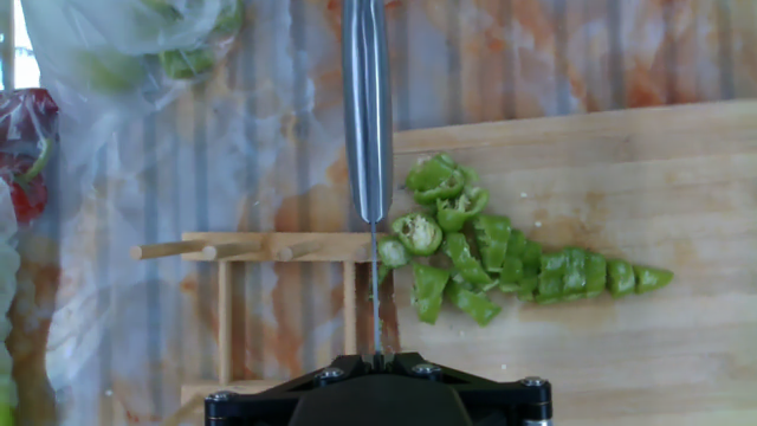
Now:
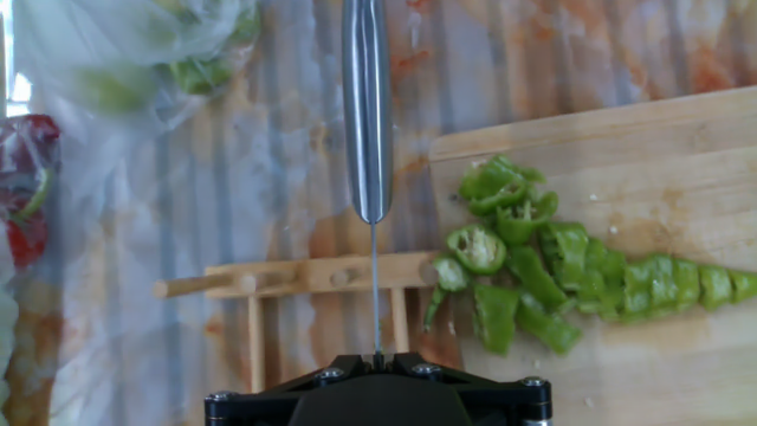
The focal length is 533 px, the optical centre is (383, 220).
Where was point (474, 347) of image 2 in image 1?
[410, 315]
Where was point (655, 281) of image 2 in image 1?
[568, 270]
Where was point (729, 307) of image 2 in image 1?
[633, 296]
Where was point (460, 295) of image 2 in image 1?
[401, 271]
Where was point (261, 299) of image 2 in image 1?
[231, 264]
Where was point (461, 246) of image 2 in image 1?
[405, 230]
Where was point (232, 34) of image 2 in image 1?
[213, 29]
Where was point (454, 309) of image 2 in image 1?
[396, 283]
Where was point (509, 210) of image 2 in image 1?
[446, 201]
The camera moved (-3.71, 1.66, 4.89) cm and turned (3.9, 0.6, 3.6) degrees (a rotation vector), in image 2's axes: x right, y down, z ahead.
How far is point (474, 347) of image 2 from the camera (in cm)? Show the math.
Match in image 1: (410, 315)
Lens distortion: small
Without the rotation = (410, 315) rotated by (-3.9, -0.6, -3.6) degrees = (412, 351)
Disparity in x = 412 - 474 = -62 px
Pixels from centre = 412 - 383 = 29 px
Depth = (focal length * move right - pixels from centre * move ahead) / disparity = (533 * (-3.71) - 29 * 4.89) / (-62) = (-1977.43 - 141.81) / (-62) = -2119.24 / (-62) = 34.2 cm
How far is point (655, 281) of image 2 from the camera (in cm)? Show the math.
Match in image 1: (568, 270)
Lens distortion: small
Without the rotation = (568, 270) rotated by (-3.9, -0.6, -3.6) degrees = (567, 295)
Disparity in x = 567 - 655 = -88 px
Pixels from centre = 567 - 383 = 184 px
Depth = (focal length * move right - pixels from centre * move ahead) / disparity = (533 * (-3.71) - 184 * 4.89) / (-88) = (-1977.43 - 899.76) / (-88) = -2877.19 / (-88) = 32.7 cm
